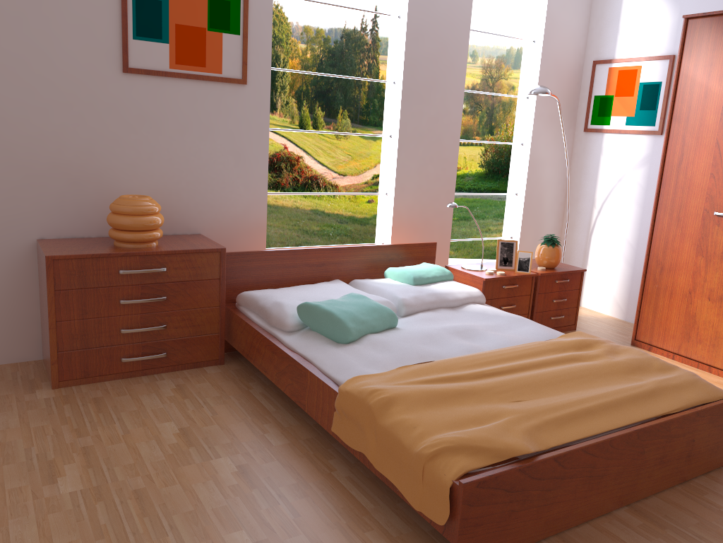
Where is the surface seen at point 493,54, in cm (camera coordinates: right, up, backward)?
(132, 218, -629)

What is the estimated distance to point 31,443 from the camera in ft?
7.79

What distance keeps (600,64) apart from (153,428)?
13.0ft

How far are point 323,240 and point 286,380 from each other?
360cm

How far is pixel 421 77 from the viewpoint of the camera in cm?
401

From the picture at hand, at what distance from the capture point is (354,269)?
3.76 metres

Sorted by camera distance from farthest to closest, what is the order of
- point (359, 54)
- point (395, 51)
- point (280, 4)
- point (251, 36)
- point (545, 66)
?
point (359, 54), point (280, 4), point (545, 66), point (395, 51), point (251, 36)

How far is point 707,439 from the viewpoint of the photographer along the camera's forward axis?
2.41 meters

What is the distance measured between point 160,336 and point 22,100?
126 cm

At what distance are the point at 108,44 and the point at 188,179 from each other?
0.76 metres

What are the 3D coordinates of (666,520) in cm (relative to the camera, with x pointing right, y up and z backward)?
(104, -85, -214)

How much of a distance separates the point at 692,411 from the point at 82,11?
124 inches

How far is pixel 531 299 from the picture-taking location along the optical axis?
3.97 meters

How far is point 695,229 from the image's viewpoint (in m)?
3.62

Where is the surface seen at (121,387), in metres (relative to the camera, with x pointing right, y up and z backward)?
(-1.12, -0.54, -2.91)

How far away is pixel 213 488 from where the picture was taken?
2160mm

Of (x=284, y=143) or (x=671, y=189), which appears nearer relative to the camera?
(x=671, y=189)

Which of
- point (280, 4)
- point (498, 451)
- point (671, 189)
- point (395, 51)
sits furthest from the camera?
point (280, 4)

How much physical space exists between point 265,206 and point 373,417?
1.85 metres

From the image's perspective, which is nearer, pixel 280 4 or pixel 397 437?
pixel 397 437

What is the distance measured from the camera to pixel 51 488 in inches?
82.6

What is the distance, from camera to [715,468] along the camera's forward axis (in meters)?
2.50

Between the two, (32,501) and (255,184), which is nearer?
(32,501)
